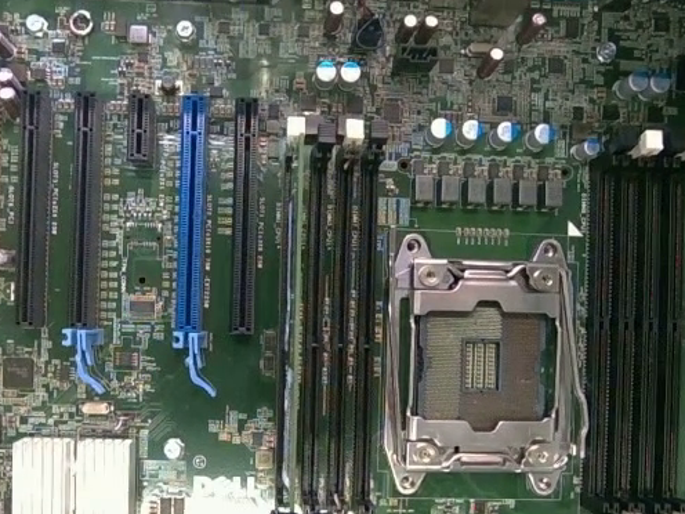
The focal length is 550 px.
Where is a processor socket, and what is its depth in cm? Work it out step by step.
Position in the image: (481, 364)
Endpoints: (484, 471), (486, 261)
Span in the image = sqrt((486 - 484)**2 + (471 - 261)**2) = 210 px
Actual span ~ 8.4 cm
Distance = focal length * actual span / span in the image = 550 * 8.4 / 210 = 22.0 cm
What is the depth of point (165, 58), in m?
0.218
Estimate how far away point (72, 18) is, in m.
0.215
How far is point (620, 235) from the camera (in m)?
0.220
